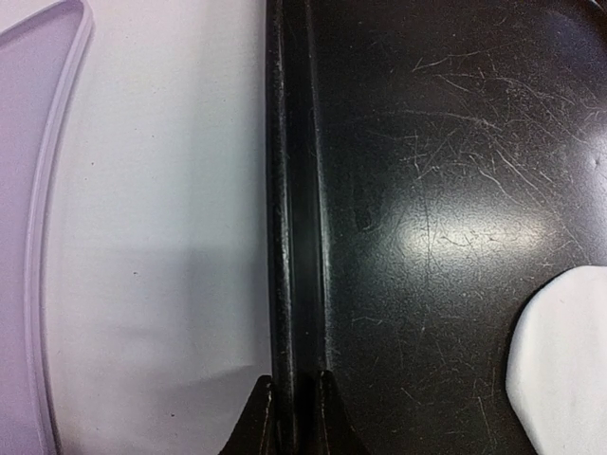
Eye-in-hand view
Based on the wrist camera, what up or down move of the end effector aligns it with the black tray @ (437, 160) in millimeters? Leave out the unit. Count up as positive. -> 61
For alignment with the black tray, is a left correction of the hand required? Yes or no? -> No
Are my finger tips less than 40 mm off from the dough? Yes or no? -> No
Along the direction of approach, how far does the black tray lie ahead of the tips in millimeters? Leave out the unit. -> 47
